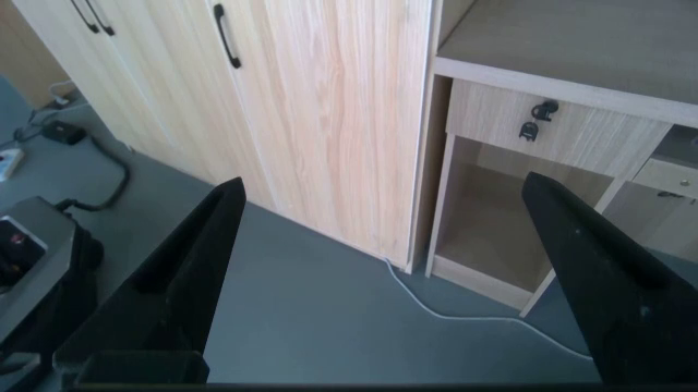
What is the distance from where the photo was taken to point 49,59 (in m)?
1.450

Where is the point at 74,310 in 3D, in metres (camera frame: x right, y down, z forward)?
(-0.681, 0.271, 0.889)

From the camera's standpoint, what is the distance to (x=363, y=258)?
3.398 feet

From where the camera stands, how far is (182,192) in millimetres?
1183

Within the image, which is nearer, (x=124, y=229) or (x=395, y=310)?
(x=395, y=310)

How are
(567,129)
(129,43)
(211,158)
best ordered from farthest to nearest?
(211,158) > (129,43) > (567,129)

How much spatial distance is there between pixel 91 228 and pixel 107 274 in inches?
7.99

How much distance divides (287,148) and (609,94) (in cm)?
60.0

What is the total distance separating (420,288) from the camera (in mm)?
976

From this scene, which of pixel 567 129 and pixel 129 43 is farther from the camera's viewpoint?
pixel 129 43

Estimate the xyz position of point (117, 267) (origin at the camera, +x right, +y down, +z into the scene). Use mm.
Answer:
(-673, 191, 1039)

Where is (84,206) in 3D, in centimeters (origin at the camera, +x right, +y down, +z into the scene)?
(-78.9, 1.3, 106.7)

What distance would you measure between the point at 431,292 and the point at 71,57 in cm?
120.2

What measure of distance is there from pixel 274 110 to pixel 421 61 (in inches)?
13.68

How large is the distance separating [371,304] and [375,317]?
36 millimetres

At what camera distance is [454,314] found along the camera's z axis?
3.059 feet

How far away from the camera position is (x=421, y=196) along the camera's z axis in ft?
2.469

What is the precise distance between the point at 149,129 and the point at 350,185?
69.9 centimetres

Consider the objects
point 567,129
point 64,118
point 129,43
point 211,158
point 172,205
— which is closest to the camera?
point 567,129

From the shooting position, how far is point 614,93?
44.2 centimetres

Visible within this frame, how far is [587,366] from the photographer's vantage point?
2.766 ft

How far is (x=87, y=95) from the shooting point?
1.132 meters

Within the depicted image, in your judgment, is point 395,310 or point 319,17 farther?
point 395,310
